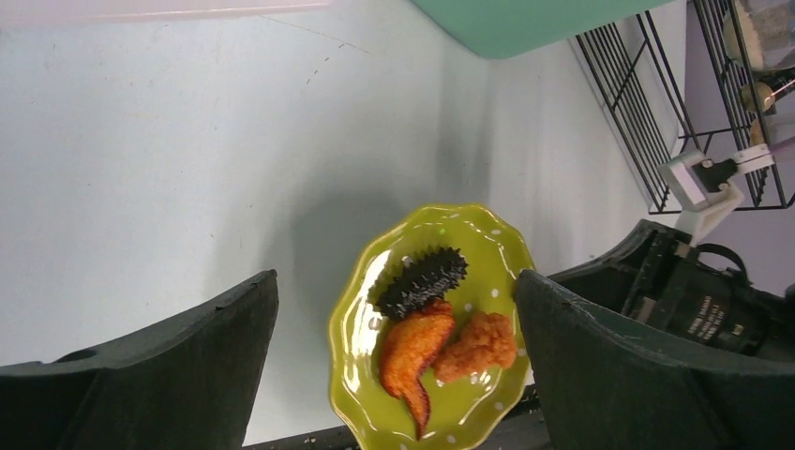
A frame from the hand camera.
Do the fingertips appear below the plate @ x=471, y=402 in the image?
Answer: no
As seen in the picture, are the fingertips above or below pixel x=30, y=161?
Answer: below
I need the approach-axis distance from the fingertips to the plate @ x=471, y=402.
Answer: about 18 mm
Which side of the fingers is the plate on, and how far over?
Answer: right by 59 mm
